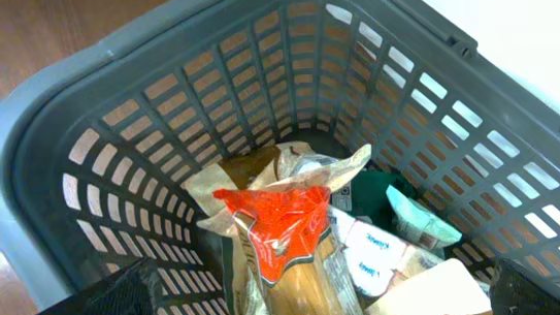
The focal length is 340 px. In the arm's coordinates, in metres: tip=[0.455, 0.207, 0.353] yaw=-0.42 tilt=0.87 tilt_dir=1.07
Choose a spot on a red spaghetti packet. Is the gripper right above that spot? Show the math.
Red spaghetti packet: pixel (283, 218)
Going straight down, the gripper lands at: (306, 296)
Gap right in the picture ≈ -0.019 m
Gap up in the picture ≈ 0.048 m
Picture right, in the arm's axes = (cos(yaw), sin(yaw)) = (cos(-0.42), sin(-0.42)) = (0.913, -0.408)
Picture up, in the arm's axes = (-sin(yaw), cos(yaw)) = (0.408, 0.913)
Move = gap right × picture right + gap up × picture up = -0.019 × (0.913, -0.408) + 0.048 × (0.408, 0.913) = (0.002, 0.052) m
Goal = tip + move = (0.455, 0.207) + (0.002, 0.052) = (0.457, 0.259) m
Distance to move = √(0.002² + 0.052²) = 0.052 m
Lined up (within 0.02 m)? 0.052 ≥ 0.02, so no
